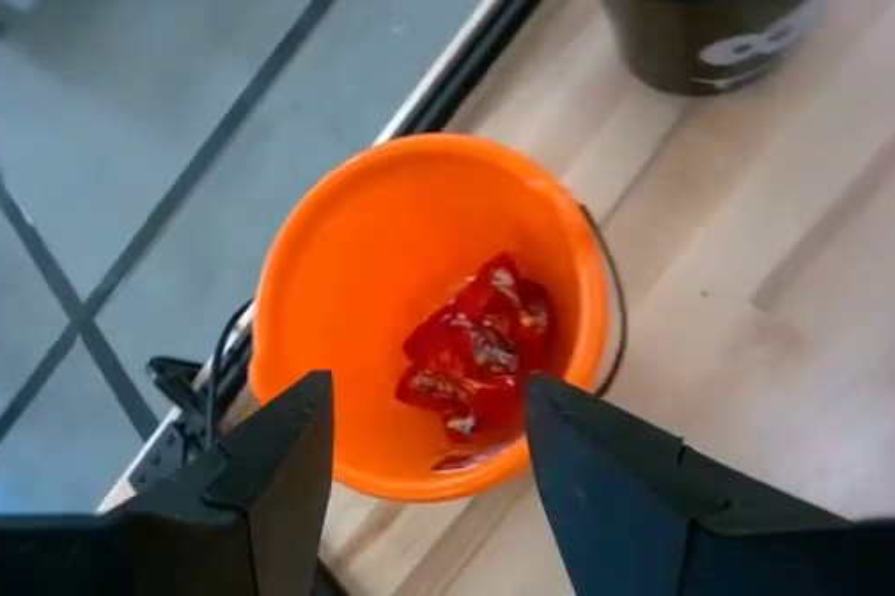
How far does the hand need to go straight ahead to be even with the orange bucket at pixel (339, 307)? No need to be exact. 0.21 m
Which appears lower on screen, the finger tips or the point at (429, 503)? the point at (429, 503)
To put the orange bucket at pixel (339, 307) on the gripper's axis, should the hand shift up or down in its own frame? down
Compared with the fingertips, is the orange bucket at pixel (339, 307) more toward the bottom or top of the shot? top
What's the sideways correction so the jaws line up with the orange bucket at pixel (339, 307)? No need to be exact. left by 0.03 m
